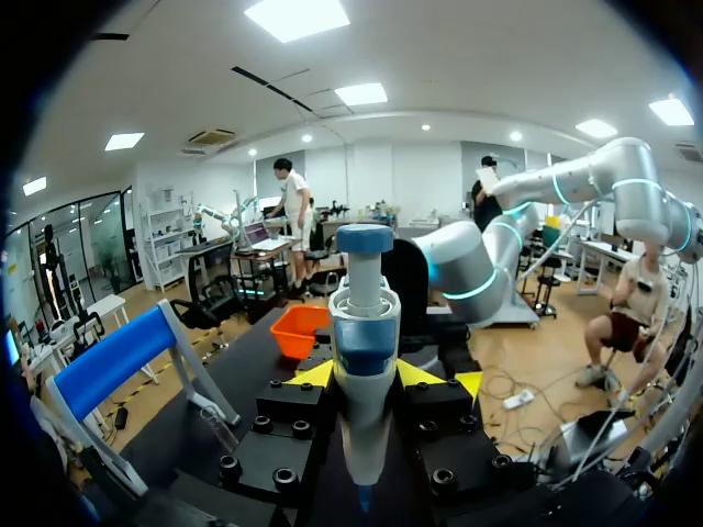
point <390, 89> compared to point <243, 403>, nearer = Point <243, 403>.
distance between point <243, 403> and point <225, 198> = 5.9 meters.
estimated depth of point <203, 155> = 3.6 meters.
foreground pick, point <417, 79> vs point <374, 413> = Point <374, 413>.
